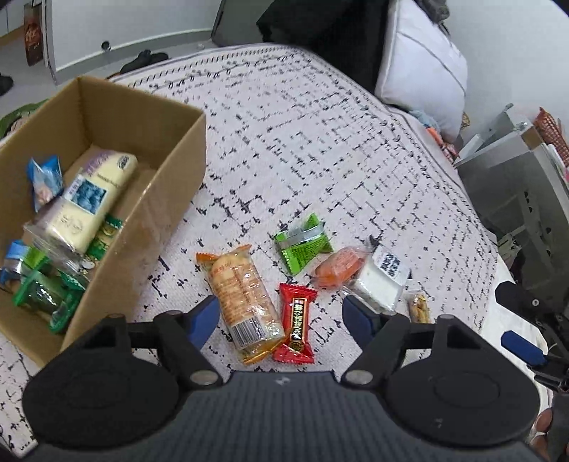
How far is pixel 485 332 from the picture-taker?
1.056 ft

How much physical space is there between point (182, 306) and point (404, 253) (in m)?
0.266

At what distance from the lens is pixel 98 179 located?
182 millimetres

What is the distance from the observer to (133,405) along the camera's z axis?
4.4 centimetres

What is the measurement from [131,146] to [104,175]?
50 mm

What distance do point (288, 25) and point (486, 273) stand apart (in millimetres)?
622

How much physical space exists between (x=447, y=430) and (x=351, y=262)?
0.716 ft

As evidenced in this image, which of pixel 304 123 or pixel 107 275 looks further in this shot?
pixel 304 123

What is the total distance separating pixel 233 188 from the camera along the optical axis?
27.3cm

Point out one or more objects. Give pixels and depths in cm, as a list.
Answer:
- small yellow-brown stick snack (419, 306): 26.4 cm
- bed cover (320, 135): 35.4 cm

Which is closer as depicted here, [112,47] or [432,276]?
[432,276]

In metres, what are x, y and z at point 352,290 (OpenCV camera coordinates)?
(0.069, 0.052, 0.251)

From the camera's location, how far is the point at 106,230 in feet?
0.611

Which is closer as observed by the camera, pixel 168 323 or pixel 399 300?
pixel 168 323

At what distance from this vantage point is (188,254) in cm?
22.9

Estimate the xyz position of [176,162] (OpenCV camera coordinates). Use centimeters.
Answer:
(-7.0, -4.9, 16.2)

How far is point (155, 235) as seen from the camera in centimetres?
17.2

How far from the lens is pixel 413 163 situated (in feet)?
1.378
